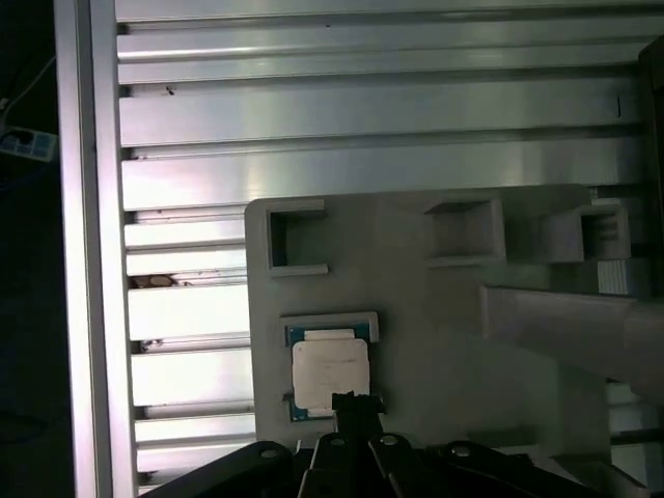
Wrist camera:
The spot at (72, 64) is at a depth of 9.9 in.
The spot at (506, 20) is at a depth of 10.4 in.
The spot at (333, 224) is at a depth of 9.8 in.
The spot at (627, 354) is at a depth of 5.0 in.
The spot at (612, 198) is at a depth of 10.4 in.
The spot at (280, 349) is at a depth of 9.6 in.
